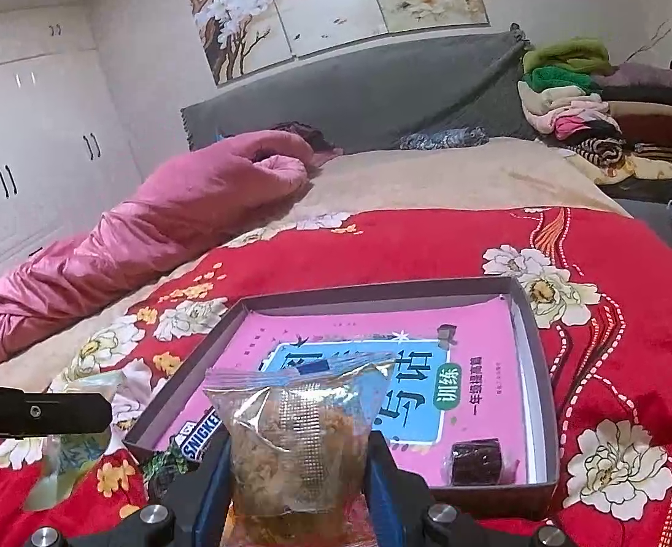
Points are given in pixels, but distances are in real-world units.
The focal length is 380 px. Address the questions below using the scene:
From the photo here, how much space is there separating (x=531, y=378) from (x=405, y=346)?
11.7 centimetres

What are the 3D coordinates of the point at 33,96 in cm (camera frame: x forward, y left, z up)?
(186.3, 209.2, 144.6)

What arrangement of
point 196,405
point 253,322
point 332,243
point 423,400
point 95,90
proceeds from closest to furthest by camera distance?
point 423,400 < point 196,405 < point 253,322 < point 332,243 < point 95,90

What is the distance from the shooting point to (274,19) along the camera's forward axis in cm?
206.0

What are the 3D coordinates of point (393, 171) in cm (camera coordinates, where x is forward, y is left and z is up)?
(120.7, -18.9, 33.8)

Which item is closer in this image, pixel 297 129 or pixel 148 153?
pixel 297 129

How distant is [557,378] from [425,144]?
1.70 meters

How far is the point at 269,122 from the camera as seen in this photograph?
2.17 meters

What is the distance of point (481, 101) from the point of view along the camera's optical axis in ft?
5.78

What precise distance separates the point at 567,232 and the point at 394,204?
0.40 metres

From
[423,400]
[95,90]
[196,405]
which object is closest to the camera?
[423,400]

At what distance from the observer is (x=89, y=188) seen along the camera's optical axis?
2.32 m

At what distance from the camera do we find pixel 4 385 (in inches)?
18.92

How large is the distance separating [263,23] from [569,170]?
2.13 m

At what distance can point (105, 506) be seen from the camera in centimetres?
20.6

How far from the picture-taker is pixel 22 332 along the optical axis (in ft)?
2.03

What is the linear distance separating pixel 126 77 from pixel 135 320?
2.97 m

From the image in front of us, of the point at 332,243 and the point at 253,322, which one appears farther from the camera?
the point at 332,243

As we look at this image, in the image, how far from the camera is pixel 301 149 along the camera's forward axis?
4.922 ft

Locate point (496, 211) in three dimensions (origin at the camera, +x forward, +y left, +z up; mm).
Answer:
(615, -279, 116)

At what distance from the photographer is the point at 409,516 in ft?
0.23

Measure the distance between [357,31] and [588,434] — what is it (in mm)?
2385

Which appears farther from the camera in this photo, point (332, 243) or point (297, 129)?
point (297, 129)
